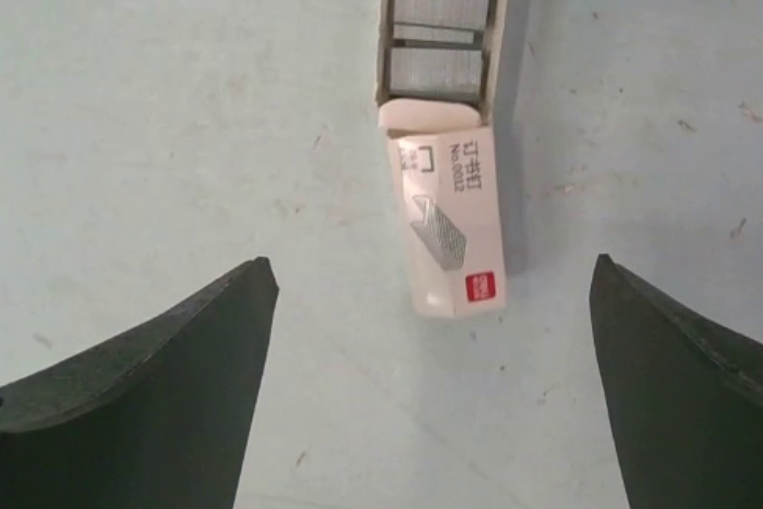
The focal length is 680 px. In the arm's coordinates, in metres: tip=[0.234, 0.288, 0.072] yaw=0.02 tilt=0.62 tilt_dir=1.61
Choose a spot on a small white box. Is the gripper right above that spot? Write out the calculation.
Small white box: at (437, 132)
Spot straight below the gripper: (432, 223)
Offset right in the image ≈ 0.002 m
Offset up in the image ≈ 0.026 m
Image right, in the arm's axes = (cos(yaw), sin(yaw)) = (cos(0.02), sin(0.02)) = (1.000, 0.020)
Image up, in the arm's axes = (-sin(yaw), cos(yaw)) = (-0.020, 1.000)
Move = offset right * image right + offset up * image up = 0.002 * (1.000, 0.020) + 0.026 * (-0.020, 1.000) = (0.001, 0.026) m
New position = tip + move = (0.234, 0.288) + (0.001, 0.026) = (0.235, 0.314) m
Length of the move = sqrt(0.001^2 + 0.026^2) = 0.026 m
Lined up (within 0.02 m)? 0.026 >= 0.02, so no
